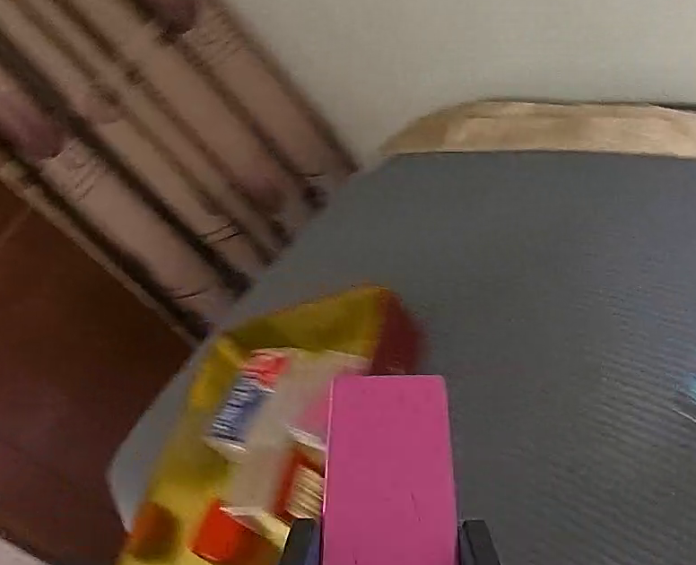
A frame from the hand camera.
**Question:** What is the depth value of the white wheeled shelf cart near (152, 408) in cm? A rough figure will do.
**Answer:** No white wheeled shelf cart in this image

